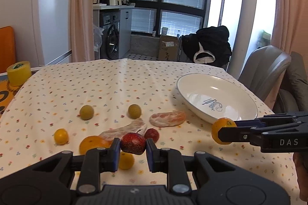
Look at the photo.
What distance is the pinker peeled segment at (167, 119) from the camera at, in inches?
10.9 inches
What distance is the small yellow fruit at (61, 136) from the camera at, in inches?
9.0 inches
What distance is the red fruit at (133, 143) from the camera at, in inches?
5.6 inches
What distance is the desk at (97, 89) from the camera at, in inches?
14.8 inches
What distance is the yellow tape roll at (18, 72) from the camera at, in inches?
14.4 inches
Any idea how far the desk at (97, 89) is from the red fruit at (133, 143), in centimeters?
26.1 centimeters
